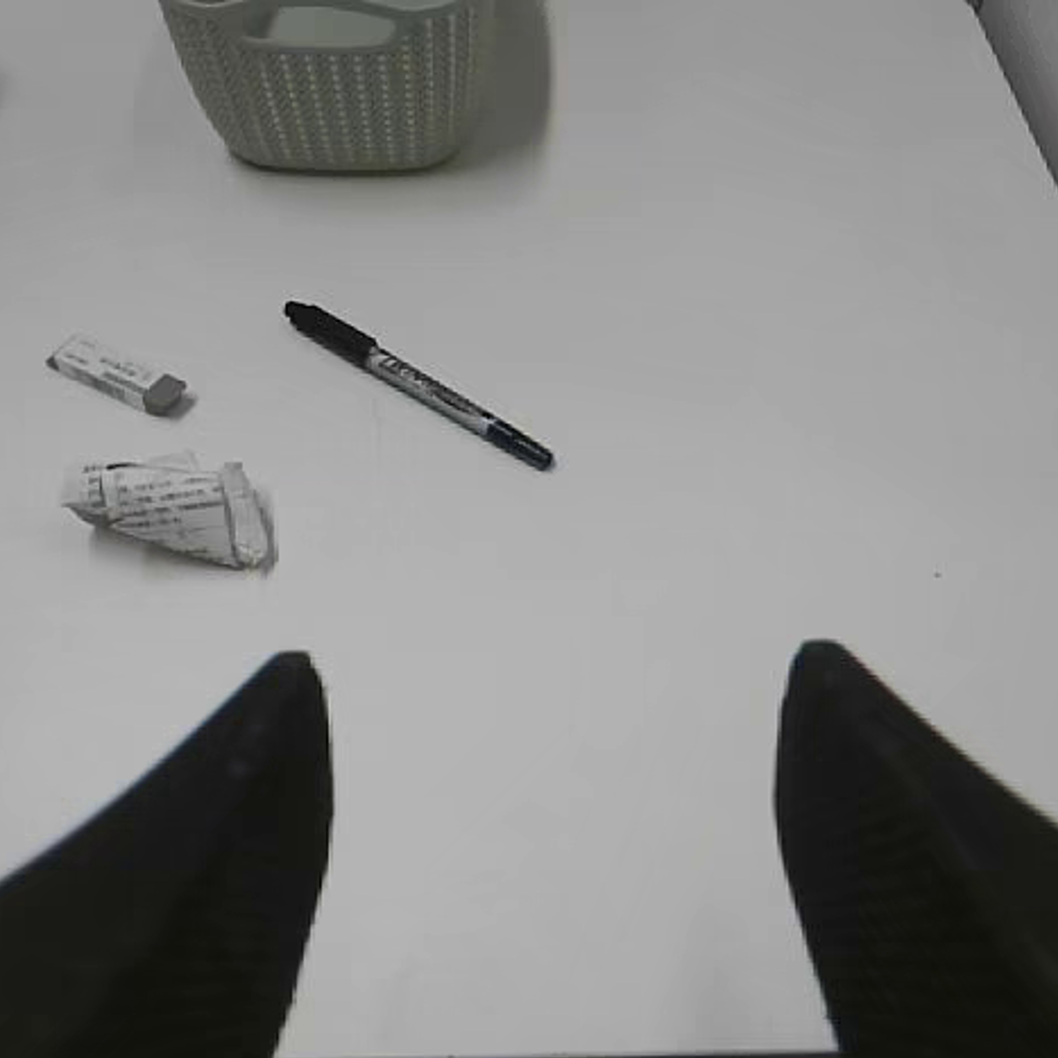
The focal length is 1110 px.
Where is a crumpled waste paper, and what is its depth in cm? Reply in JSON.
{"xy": [173, 506], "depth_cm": 38.5}
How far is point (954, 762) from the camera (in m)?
0.094
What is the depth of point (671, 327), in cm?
48.9
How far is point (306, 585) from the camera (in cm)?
40.1
